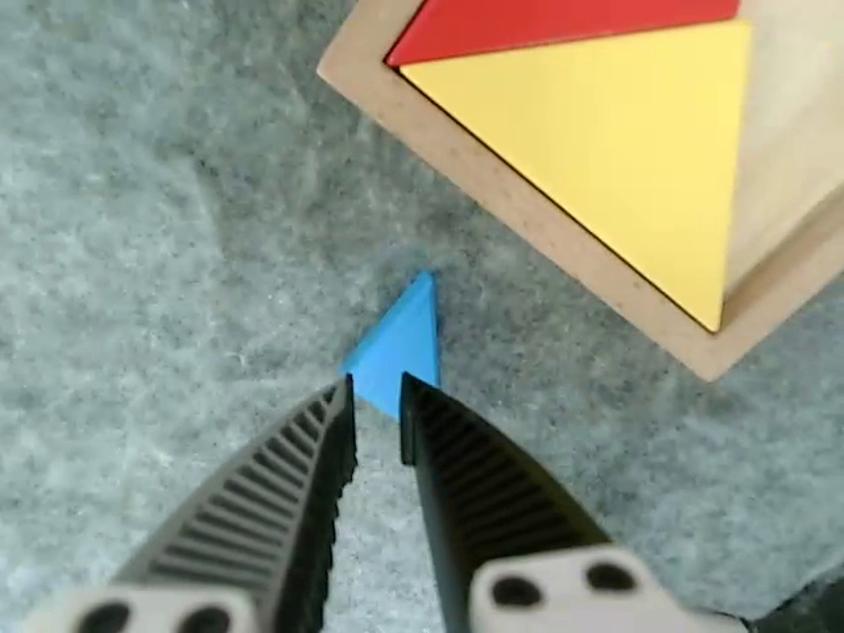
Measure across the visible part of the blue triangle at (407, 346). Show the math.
Physical size ≈ 2.0 cm
Edge pixels: (380, 322), (438, 373)
Apparent size = √((438 - 380)² + (373 - 322)²) = 77 px
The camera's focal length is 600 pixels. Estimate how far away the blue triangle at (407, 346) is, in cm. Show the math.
Depth = focal length · physical size / apparent size = 600 · 2.0 / 77 = 15.6 cm
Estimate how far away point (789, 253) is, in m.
0.136
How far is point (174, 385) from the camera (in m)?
0.159
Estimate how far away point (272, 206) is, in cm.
13.7
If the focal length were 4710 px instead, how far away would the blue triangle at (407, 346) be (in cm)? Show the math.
Depth = focal length · physical size / apparent size = 4710 · 2.0 / 77 = 122.3 cm
